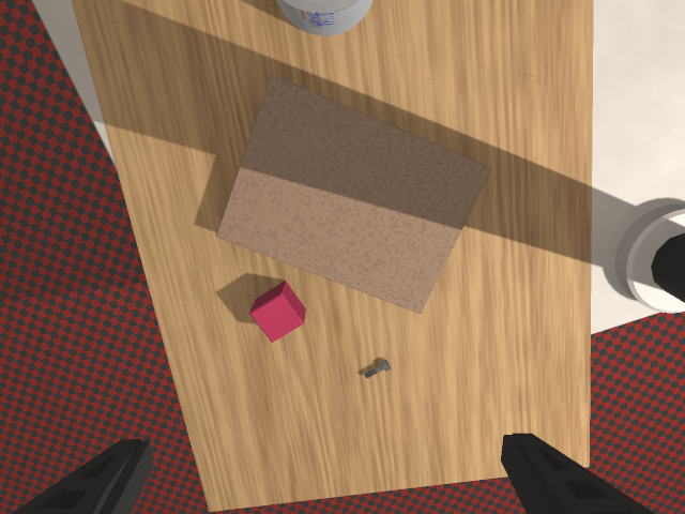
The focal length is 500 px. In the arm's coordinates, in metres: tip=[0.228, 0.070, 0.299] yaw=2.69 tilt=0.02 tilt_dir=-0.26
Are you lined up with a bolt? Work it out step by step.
Bolt: at (379, 368)
Spot straight below the gripper: (335, 202)
Offset right in the image ~ 0.039 m
Offset up in the image ~ -0.153 m
Image right, in the arm's axes = (cos(yaw), sin(yaw)) = (cos(2.69), sin(2.69)) = (-0.900, 0.436)
Image up, in the arm's axes = (-sin(yaw), cos(yaw)) = (-0.436, -0.900)
Move = offset right * image right + offset up * image up = 0.039 * (-0.900, 0.436) + (-0.153) * (-0.436, -0.900) = (0.032, 0.155) m
Goal = tip + move = (0.228, 0.070) + (0.032, 0.155) = (0.260, 0.225) m
Length of the move = sqrt(0.032**2 + 0.155**2) = 0.158 m
Lined up (within 0.02 m)? 0.158 >= 0.02, so no
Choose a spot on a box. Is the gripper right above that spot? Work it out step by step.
Box: at (349, 196)
Spot straight below the gripper: (335, 202)
Offset right in the image ~ 0.010 m
Offset up in the image ~ 0.005 m
Image right, in the arm's axes = (cos(yaw), sin(yaw)) = (cos(2.69), sin(2.69)) = (-0.900, 0.436)
Image up, in the arm's axes = (-sin(yaw), cos(yaw)) = (-0.436, -0.900)
Move = offset right * image right + offset up * image up = 0.010 * (-0.900, 0.436) + 0.005 * (-0.436, -0.900) = (-0.011, 0.000) m
Goal = tip + move = (0.228, 0.070) + (-0.011, 0.000) = (0.217, 0.070) m
Length of the move = sqrt((-0.011)**2 + 0.000**2) = 0.011 m
Lined up (within 0.02 m)? 0.011 < 0.02, so yes
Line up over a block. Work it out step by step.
Block: at (278, 312)
Spot straight below the gripper: (335, 202)
Offset right in the image ~ -0.046 m
Offset up in the image ~ -0.088 m
Image right, in the arm's axes = (cos(yaw), sin(yaw)) = (cos(2.69), sin(2.69)) = (-0.900, 0.436)
Image up, in the arm's axes = (-sin(yaw), cos(yaw)) = (-0.436, -0.900)
Move = offset right * image right + offset up * image up = -0.046 * (-0.900, 0.436) + (-0.088) * (-0.436, -0.900) = (0.080, 0.059) m
Goal = tip + move = (0.228, 0.070) + (0.080, 0.059) = (0.308, 0.129) m
Length of the move = sqrt(0.080**2 + 0.059**2) = 0.099 m
Lined up before the move (within 0.02 m)? 0.099 >= 0.02, so no
